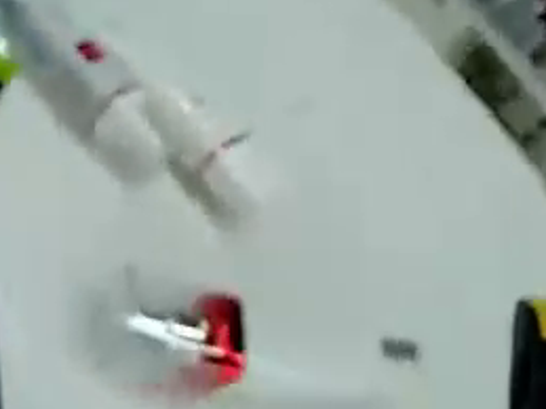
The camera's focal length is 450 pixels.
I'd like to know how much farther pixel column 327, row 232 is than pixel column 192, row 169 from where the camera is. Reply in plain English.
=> Seen from the camera, pixel column 327, row 232 lies further off than pixel column 192, row 169 by about 5.8 centimetres.
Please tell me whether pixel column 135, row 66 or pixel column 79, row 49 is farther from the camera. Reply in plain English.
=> Seen from the camera, of pixel column 135, row 66 and pixel column 79, row 49 the further one is pixel column 135, row 66.
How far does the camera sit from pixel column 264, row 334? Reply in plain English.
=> The distance between the lens and pixel column 264, row 334 is 22.7 centimetres.
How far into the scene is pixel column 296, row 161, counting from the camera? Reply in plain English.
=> The camera is separated from pixel column 296, row 161 by 32.7 centimetres.
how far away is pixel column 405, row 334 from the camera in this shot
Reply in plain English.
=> The camera is separated from pixel column 405, row 334 by 29.2 centimetres.
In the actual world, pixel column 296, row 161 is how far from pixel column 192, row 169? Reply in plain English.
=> The real-world distance between pixel column 296, row 161 and pixel column 192, row 169 is approximately 10.2 centimetres.
